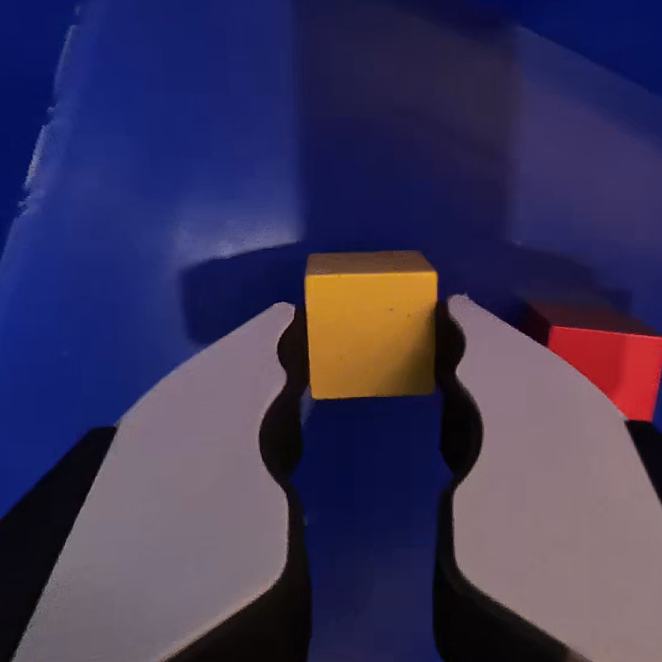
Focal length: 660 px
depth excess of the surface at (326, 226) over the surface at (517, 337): 2 inches
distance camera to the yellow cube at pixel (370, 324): 5 inches
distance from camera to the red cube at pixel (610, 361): 5 inches
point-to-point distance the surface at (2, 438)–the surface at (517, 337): 5 inches
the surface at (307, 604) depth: 3 inches
